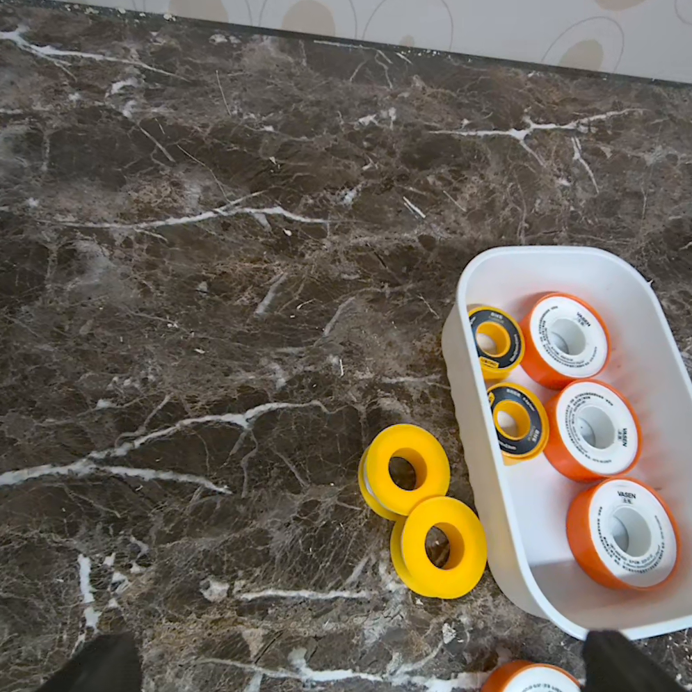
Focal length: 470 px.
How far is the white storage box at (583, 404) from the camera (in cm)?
29.0
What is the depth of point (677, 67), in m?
0.595
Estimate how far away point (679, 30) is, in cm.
55.8
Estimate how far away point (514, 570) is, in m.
0.274
